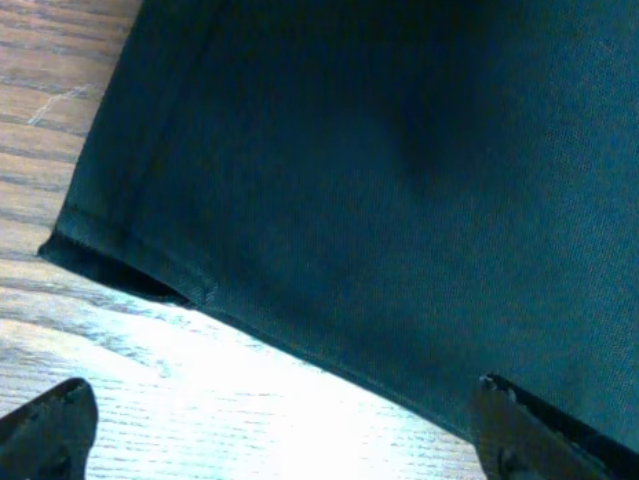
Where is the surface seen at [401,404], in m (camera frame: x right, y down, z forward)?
(0.028, 0.058, 0.159)

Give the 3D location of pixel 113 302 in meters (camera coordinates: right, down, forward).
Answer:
(-0.066, 0.020, 0.138)

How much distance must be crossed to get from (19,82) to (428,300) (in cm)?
13.9

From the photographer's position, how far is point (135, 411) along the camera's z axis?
149 millimetres

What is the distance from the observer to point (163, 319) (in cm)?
14.2

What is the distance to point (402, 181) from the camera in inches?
5.45

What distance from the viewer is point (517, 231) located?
0.481ft

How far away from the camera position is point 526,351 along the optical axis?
0.16 metres

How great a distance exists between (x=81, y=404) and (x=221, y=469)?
8.7 cm

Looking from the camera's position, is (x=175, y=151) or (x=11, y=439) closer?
(x=11, y=439)

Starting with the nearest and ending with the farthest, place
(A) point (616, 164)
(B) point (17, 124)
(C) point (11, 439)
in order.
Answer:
(C) point (11, 439) → (B) point (17, 124) → (A) point (616, 164)

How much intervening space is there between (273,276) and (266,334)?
0.80 inches

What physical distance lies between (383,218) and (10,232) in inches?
4.52

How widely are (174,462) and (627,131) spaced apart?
0.18 meters

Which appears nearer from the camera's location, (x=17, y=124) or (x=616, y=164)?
(x=17, y=124)

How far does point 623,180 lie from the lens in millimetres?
146

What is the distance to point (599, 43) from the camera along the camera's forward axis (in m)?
0.14

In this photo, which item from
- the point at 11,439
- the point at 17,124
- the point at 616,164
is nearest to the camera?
the point at 11,439

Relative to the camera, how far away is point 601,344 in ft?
0.53

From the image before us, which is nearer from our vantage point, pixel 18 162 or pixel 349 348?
pixel 18 162

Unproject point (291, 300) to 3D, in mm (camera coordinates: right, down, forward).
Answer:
(-9, 19, 144)

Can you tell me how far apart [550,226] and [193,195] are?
11.2 cm

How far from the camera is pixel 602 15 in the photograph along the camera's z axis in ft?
0.43
